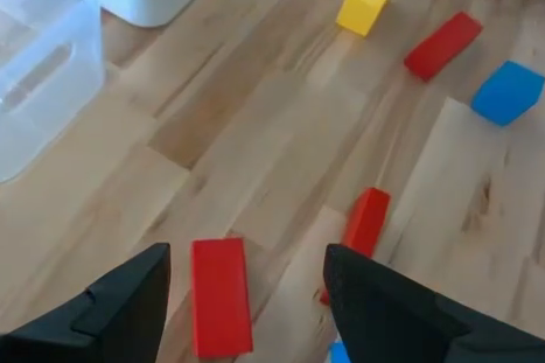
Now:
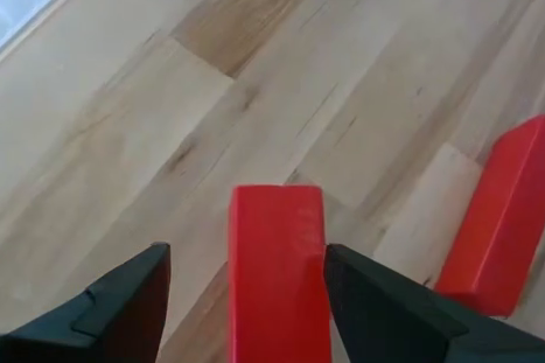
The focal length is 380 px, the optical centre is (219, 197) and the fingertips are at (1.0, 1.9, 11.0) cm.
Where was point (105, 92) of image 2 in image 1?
[107, 183]
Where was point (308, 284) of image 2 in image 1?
[238, 299]
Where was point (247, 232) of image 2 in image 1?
[201, 269]
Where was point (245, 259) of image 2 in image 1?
[200, 287]
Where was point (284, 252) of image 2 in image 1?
[223, 281]
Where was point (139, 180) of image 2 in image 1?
[132, 239]
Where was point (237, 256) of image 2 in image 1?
[195, 285]
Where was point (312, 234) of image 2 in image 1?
[238, 267]
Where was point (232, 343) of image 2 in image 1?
[194, 337]
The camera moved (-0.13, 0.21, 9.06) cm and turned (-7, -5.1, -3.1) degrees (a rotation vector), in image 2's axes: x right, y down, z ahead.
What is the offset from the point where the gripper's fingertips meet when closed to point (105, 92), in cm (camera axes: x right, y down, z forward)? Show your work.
Match in image 1: (107, 183)
Lens distortion: small
With the camera's turn undone = (107, 183) rotated by (7, 5.1, 3.1) degrees = (144, 132)
Shift in y = 132 − 92 = 40 px
Pixels from centre = 132 − 197 = -65 px
Depth = (focal length × move down − pixels from centre × move ahead) / shift = (380 × 0.21 − (-65) × 9.06) / 40 = (79.8 − (-588.9)) / 40 = 668.7 / 40 = 16.7 cm
Right of the camera = (x − centre x) × depth / focal length = (105 − 219) × 16.7 / 380 = -5.0 cm
Down from the camera = (y − centre y) × depth / focal length = (92 − 197) × 16.7 / 380 = -4.6 cm
Offset = (right, down, depth) − fingertips = (-5.0, -4.6, 16.7) − (1.0, 1.9, 11.0) = (-6.0, -6.5, 5.7) cm
Between the fingers? no
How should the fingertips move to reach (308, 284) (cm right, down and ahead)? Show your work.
Match in image 1: (238, 299)
Lens distortion: small
With the camera's turn undone = (238, 299) rotated by (7, 5.1, 3.1) degrees = (267, 253)
Shift in x = 267 − 308 = -41 px
Pixels from centre = 267 − 219 = 48 px
Depth = (focal length × move right − pixels from centre × move ahead) / shift = (380 × (-0.13) − 48 × 9.06) / (-41) = (-49.4 − 434.88) / (-41) = -484.28 / (-41) = 11.8 cm
Right of the camera = (x − centre x) × depth / focal length = (308 − 219) × 11.8 / 380 = 2.8 cm
Down from the camera = (y − centre y) × depth / focal length = (284 − 197) × 11.8 / 380 = 2.7 cm
Offset = (right, down, depth) − fingertips = (2.8, 2.7, 11.8) − (1.0, 1.9, 11.0) = (1.8, 0.8, 0.8) cm
Between the fingers? maybe
